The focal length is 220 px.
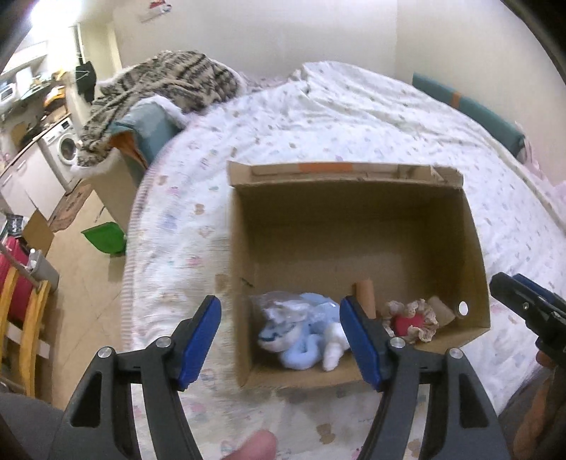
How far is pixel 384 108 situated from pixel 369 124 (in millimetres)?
306

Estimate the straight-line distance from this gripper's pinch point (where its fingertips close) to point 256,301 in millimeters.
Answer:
84

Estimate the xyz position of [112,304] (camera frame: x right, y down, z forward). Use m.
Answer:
(-0.811, 0.305, 0.789)

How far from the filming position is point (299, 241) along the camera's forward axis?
0.288 meters

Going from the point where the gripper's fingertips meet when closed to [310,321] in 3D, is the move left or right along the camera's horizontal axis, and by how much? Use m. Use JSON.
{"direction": "right", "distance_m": 0.028}

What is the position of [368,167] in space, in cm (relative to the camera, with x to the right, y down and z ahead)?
(16.4, -13.6, 36.6)

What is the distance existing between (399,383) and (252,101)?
924 mm

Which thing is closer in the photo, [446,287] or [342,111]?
[446,287]

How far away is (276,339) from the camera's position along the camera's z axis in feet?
0.591

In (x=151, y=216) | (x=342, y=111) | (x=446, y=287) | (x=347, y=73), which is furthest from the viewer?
(x=347, y=73)

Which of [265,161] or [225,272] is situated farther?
[265,161]

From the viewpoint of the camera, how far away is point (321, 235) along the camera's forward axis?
290 mm

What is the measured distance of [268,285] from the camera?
0.271 m

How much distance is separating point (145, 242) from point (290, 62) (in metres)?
1.513

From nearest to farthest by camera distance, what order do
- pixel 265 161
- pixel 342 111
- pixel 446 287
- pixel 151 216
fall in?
pixel 446 287 < pixel 151 216 < pixel 265 161 < pixel 342 111

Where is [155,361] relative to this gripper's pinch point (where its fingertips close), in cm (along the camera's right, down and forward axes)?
(-4.5, 0.9, -7.1)

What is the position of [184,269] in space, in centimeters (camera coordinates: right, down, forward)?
(-14.1, 4.3, 29.8)

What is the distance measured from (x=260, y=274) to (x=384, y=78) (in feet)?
4.215

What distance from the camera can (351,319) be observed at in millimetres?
96

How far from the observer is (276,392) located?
0.201m

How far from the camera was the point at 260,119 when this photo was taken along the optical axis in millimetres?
679

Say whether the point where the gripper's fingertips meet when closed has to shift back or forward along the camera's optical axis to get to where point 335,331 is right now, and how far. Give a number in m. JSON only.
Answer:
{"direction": "forward", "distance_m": 0.060}

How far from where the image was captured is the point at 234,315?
16.4cm

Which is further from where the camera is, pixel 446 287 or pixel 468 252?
pixel 446 287

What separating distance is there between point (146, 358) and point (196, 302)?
23.4 cm

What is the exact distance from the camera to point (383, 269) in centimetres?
27.2

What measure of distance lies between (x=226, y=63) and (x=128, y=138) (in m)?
1.224
